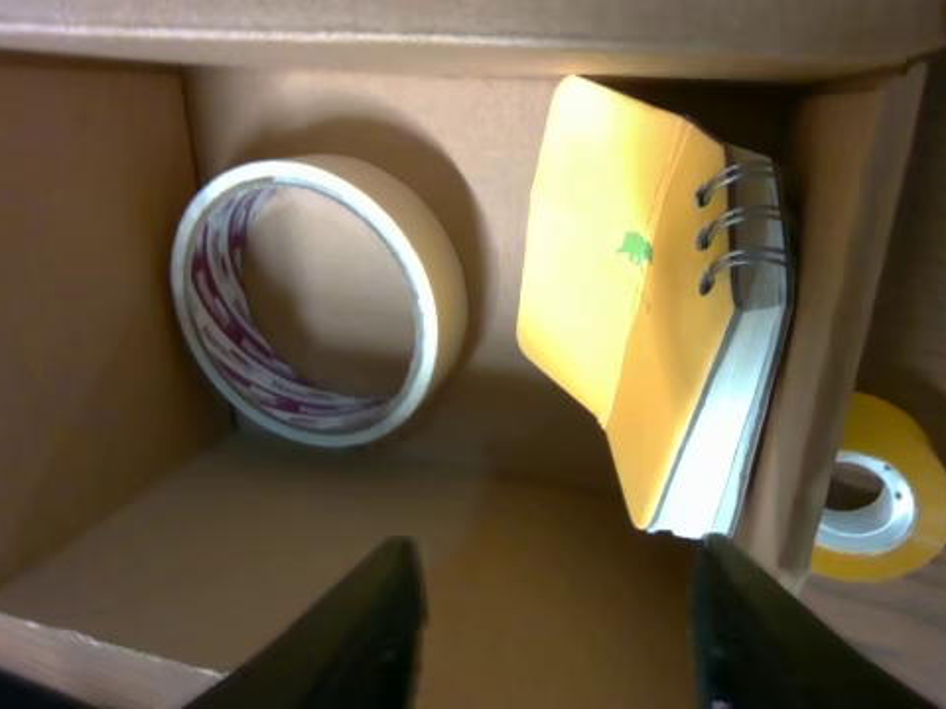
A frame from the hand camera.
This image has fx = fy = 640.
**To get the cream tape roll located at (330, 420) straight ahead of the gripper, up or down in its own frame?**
Down.

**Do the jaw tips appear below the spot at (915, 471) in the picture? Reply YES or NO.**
YES.

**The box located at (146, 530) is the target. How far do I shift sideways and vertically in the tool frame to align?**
Left: 122 mm and down: 56 mm.

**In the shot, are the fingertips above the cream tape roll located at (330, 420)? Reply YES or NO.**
NO.

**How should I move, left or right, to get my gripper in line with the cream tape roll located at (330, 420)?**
Left.

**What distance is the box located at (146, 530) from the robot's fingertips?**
154 mm.

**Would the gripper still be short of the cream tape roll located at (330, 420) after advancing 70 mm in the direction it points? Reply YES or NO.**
YES.

